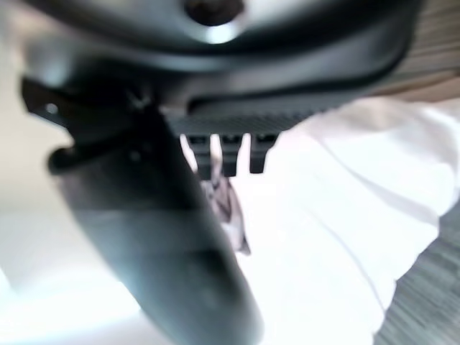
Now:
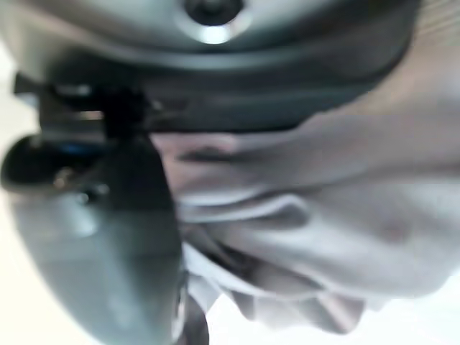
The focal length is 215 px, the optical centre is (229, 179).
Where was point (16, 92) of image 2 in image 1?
on the gripper
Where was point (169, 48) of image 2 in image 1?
on the gripper
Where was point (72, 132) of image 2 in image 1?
on the gripper
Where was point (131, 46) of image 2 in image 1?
on the gripper
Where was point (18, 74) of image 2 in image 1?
on the gripper
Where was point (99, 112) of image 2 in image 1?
on the gripper
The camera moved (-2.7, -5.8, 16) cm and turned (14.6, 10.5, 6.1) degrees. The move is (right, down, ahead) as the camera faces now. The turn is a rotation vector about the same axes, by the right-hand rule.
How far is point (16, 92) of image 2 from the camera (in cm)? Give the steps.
Match in image 1: it moves with the camera, so can't triangulate
Depth ≈ 5.0 cm
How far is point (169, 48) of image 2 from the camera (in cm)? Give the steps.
Match in image 1: it moves with the camera, so can't triangulate
Depth ≈ 4.8 cm
